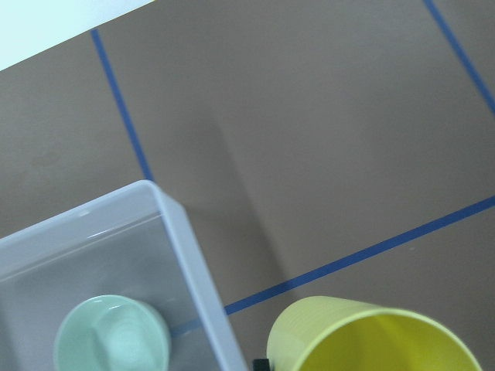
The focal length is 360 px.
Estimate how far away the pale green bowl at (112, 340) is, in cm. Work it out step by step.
Real span ~ 11.8 cm
Edge pixels: (57, 332), (168, 332)
Span in pixels = 168 - 57 = 111 px
Depth = focal length * real span / span in pixels = 360 * 11.8 / 111 = 38.3 cm
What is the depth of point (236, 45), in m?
0.445
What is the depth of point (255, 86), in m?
0.434
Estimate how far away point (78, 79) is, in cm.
46.3
